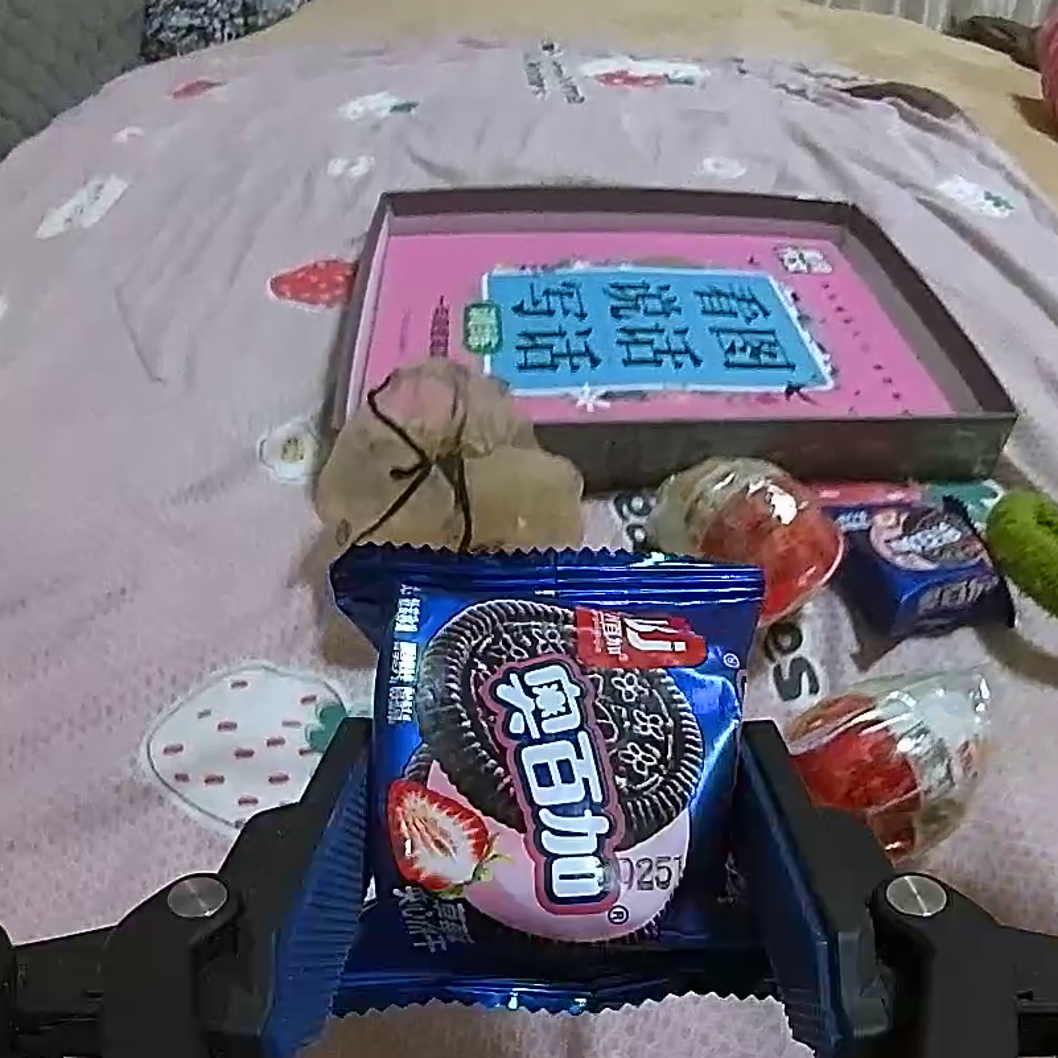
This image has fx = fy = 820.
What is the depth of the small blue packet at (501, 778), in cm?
11.3
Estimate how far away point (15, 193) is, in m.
0.519
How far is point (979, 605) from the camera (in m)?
0.270
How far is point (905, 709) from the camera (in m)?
0.191
